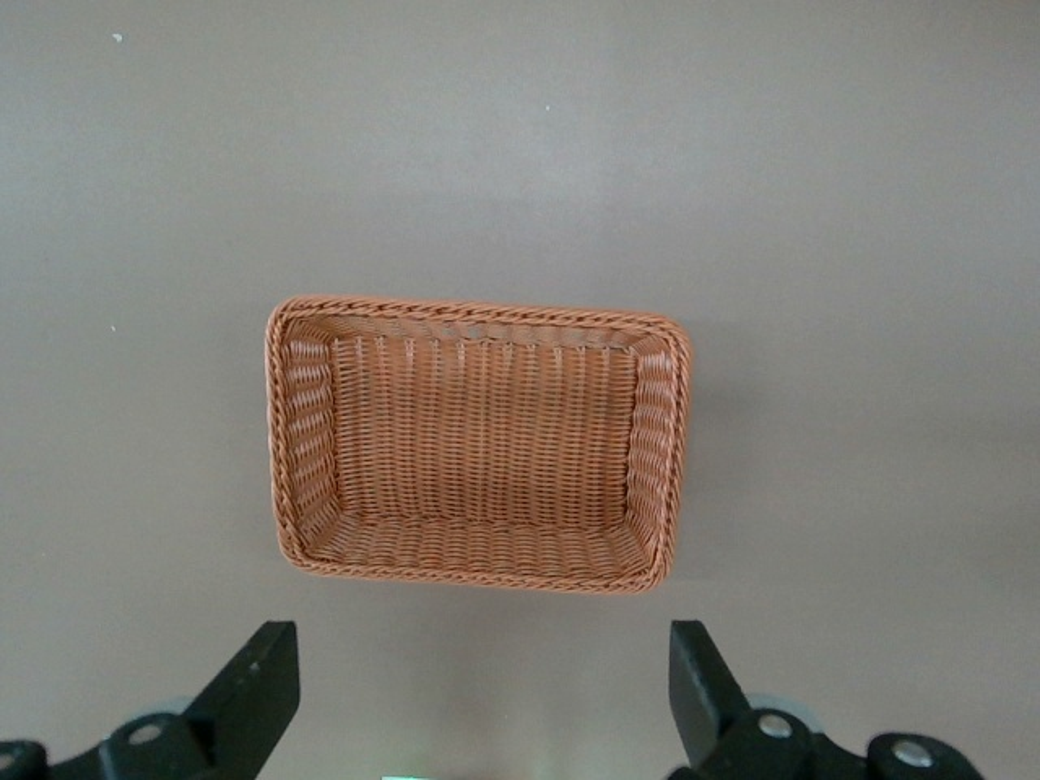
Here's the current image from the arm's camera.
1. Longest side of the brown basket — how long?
around 34.2 centimeters
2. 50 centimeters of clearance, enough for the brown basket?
yes
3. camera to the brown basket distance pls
around 57.9 centimeters
